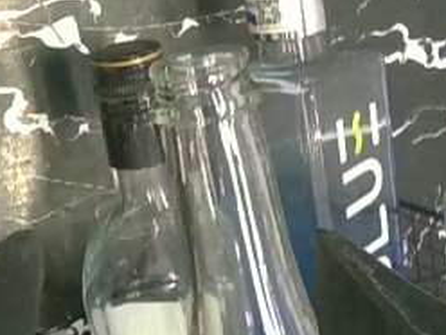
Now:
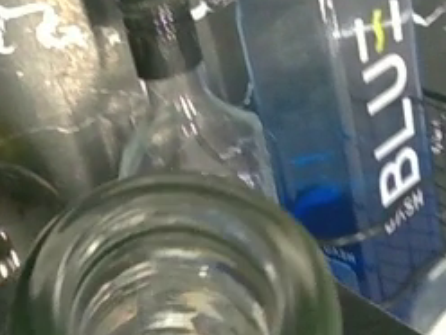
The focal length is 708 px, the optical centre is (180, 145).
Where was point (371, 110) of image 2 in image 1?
[349, 215]
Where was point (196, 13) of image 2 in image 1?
hidden
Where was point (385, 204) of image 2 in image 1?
hidden
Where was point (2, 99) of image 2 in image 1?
out of view
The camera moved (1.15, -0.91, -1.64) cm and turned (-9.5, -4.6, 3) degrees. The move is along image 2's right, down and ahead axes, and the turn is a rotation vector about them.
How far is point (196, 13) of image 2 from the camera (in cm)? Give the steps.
In image 1: hidden, so can't triangulate
Estimated depth ≈ 35.9 cm
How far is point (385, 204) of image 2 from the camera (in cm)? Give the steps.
In image 1: hidden, so can't triangulate
Estimated depth ≈ 33.2 cm
